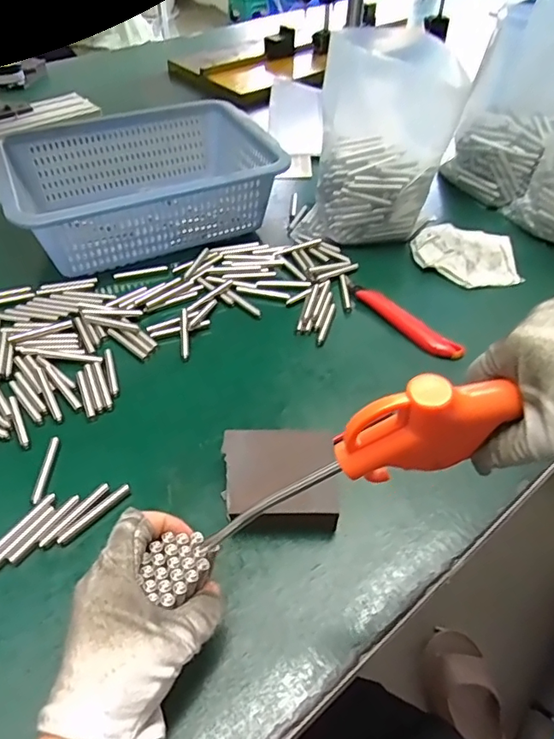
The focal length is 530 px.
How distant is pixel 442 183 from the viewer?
0.78 meters

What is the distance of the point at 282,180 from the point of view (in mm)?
796

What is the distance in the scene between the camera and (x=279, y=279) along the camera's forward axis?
0.59 m

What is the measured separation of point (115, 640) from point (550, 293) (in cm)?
55.0

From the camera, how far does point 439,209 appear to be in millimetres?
797

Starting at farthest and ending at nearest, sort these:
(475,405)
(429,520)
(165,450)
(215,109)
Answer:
(215,109)
(165,450)
(429,520)
(475,405)

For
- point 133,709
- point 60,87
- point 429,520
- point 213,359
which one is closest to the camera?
point 133,709

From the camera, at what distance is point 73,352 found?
0.50 m

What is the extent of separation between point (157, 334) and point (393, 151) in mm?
344

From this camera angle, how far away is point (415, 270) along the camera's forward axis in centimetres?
60.9

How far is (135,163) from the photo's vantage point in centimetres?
73.5

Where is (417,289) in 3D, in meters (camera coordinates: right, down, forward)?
(0.157, -0.089, 0.591)

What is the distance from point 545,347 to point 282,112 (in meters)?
0.85

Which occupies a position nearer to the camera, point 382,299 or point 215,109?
point 382,299

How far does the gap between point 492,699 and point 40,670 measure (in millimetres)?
846

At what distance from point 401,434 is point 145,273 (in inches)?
17.01

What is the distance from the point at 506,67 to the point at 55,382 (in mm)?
745

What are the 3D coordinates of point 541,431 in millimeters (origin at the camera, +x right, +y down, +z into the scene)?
(114, 27, 229)

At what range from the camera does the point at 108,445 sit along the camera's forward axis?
1.404 feet

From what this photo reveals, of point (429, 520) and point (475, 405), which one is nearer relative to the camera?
point (475, 405)

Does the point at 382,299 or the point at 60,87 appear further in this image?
the point at 60,87

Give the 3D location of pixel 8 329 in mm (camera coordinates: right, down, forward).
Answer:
(-266, -39, 526)

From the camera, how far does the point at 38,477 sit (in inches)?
15.89
